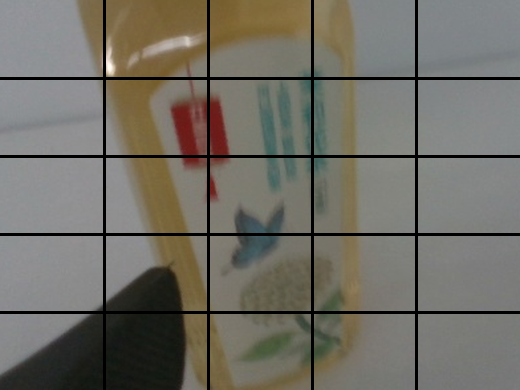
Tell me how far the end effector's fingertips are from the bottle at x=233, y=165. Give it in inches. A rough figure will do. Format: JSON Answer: {"estimate_in": 2}
